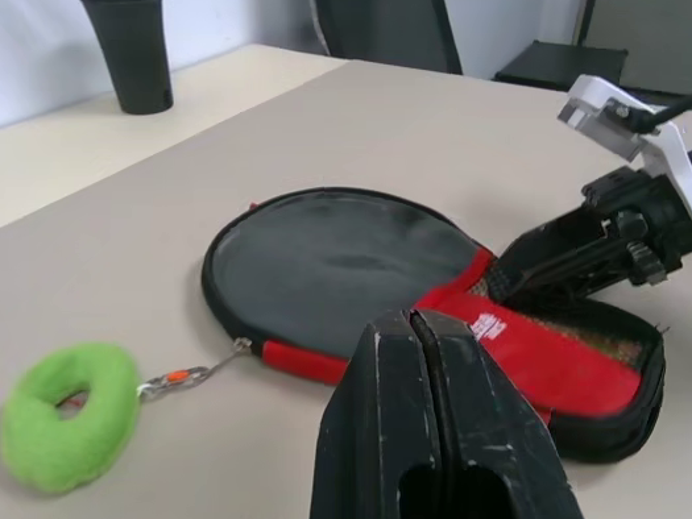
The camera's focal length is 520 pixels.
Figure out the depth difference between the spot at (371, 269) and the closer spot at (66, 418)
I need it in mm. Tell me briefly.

Approximately 95 mm.

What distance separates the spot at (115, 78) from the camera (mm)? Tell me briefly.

It's roughly 659 mm from the lens.

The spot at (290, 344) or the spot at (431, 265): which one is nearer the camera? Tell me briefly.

The spot at (290, 344) is nearer the lens.

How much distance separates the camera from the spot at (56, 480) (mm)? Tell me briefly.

Depth: 218 mm.

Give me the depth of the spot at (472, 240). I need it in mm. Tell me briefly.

Roughly 371 mm from the viewpoint.

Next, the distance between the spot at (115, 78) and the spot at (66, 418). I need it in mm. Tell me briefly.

About 530 mm, straight-line.

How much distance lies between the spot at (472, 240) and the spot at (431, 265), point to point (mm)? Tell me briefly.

roughly 45 mm

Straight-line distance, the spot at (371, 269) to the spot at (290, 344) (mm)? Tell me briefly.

approx 89 mm

